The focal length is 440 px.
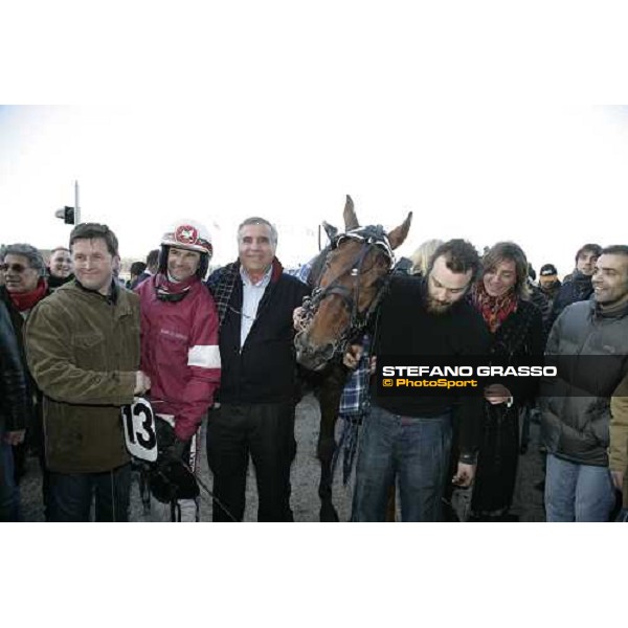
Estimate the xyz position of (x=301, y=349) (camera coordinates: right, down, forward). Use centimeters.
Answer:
(-6, 17, 211)

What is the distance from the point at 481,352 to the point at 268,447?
4.20 ft

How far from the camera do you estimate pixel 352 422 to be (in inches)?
98.2

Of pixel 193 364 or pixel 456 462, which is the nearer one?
pixel 193 364

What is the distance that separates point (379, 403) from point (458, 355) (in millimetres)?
477

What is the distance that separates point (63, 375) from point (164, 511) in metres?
1.68

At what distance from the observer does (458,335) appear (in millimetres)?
2217

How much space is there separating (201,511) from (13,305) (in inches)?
73.8

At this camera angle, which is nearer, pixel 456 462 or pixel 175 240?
pixel 175 240

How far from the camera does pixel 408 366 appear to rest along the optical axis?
226 cm

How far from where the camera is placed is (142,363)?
2.40 metres

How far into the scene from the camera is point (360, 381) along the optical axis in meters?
2.37

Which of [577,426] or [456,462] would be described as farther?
[456,462]

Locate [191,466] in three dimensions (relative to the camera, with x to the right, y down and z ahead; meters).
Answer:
(-0.69, 0.86, 2.50)

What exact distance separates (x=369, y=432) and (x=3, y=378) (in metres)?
1.89

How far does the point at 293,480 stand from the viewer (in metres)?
3.91

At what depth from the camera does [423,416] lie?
222cm

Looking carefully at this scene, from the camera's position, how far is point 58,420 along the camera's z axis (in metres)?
2.23

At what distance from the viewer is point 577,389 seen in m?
2.32

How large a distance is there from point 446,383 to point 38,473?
3606 mm

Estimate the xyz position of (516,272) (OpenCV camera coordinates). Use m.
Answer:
(1.12, -0.23, 2.45)
